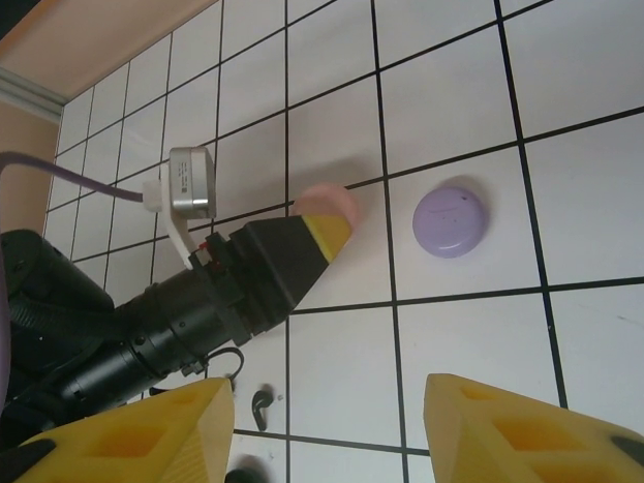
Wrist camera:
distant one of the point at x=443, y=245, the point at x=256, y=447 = The point at x=256, y=447
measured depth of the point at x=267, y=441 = 33.7 centimeters
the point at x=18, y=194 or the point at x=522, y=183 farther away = The point at x=18, y=194
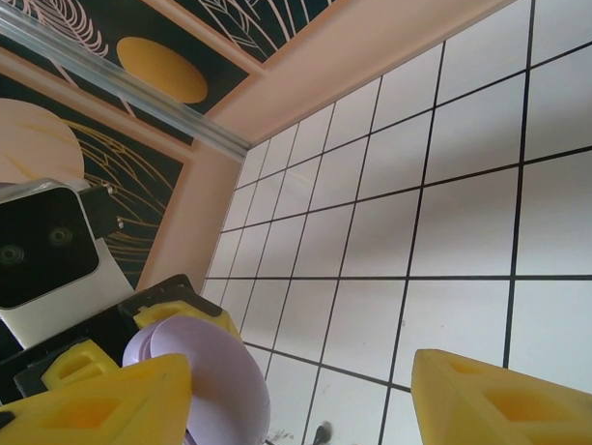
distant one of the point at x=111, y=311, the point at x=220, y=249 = The point at x=220, y=249
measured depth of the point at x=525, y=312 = 27.5 centimeters
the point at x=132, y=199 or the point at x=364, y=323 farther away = The point at x=132, y=199
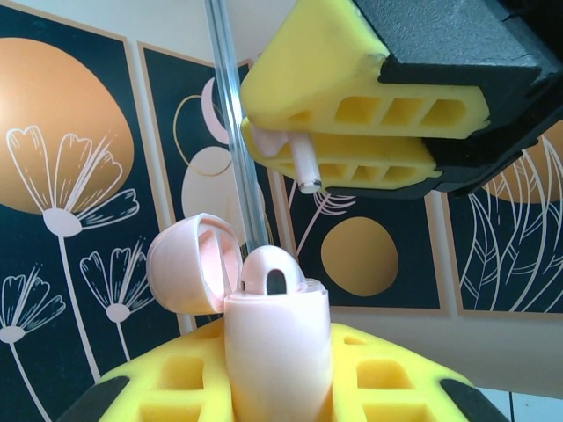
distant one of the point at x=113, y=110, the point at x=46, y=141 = The point at x=113, y=110
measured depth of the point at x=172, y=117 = 72.3 centimeters
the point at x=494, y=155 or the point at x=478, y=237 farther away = The point at x=478, y=237
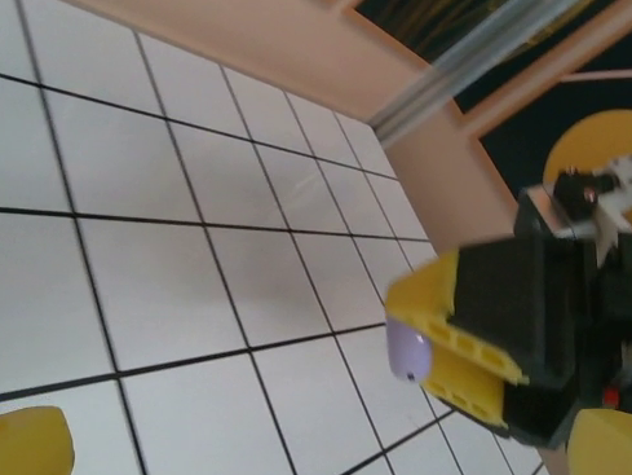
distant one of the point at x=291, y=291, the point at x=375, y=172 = The point at x=375, y=172
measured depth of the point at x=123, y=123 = 37.5 centimeters
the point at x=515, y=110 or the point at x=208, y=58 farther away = The point at x=515, y=110
